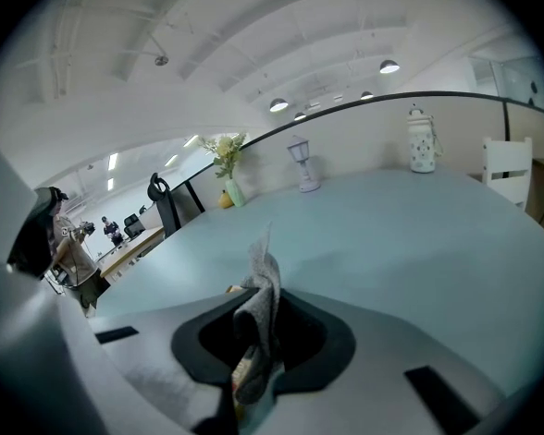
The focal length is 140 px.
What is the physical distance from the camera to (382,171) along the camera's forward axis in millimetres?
392

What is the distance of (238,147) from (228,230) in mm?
335

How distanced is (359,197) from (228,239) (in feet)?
1.115

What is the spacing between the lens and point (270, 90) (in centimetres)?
387.6

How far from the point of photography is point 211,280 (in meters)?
0.224

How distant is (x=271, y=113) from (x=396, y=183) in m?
6.443

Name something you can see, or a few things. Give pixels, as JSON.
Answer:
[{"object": "grey cloth", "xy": [260, 299]}]

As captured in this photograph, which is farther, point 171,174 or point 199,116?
point 171,174

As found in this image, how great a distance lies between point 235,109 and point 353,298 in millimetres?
5095

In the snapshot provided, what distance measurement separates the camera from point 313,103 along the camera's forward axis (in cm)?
438.6

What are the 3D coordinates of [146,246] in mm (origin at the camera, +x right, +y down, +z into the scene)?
(-1109, 255, 976)

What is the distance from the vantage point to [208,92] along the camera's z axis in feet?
8.929

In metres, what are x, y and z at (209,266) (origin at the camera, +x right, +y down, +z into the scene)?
(-0.129, 0.101, 0.266)

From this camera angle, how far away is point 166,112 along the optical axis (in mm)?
1930

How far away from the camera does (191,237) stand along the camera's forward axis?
476 mm

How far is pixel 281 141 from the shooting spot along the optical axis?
524 millimetres

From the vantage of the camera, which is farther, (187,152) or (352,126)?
(187,152)

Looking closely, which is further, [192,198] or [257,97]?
[257,97]
